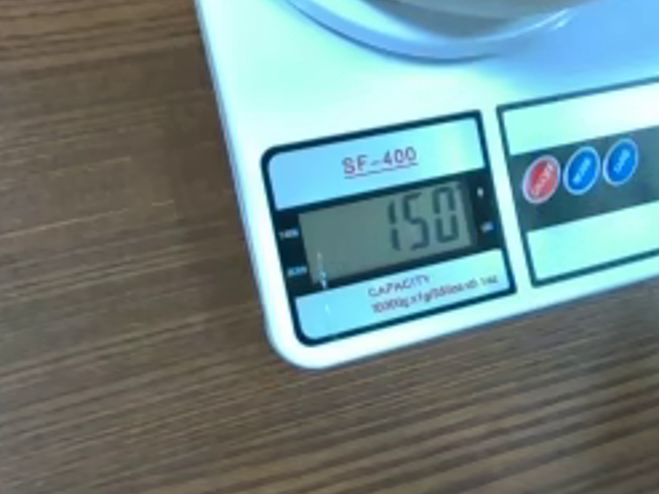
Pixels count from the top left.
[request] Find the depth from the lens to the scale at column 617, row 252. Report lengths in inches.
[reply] Looking through the camera, the scale at column 617, row 252 is about 10.5 inches away.
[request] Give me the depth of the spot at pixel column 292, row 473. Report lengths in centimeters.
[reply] The camera sees the spot at pixel column 292, row 473 at a depth of 25.1 centimeters.
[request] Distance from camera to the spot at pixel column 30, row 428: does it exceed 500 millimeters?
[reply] No
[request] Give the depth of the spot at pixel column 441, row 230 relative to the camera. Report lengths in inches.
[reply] The spot at pixel column 441, row 230 is at a depth of 9.9 inches.
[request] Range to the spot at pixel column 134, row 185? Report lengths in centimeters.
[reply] From the viewpoint of this photo, the spot at pixel column 134, row 185 is 25.2 centimeters away.
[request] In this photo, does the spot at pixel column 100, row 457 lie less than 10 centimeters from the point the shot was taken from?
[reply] No
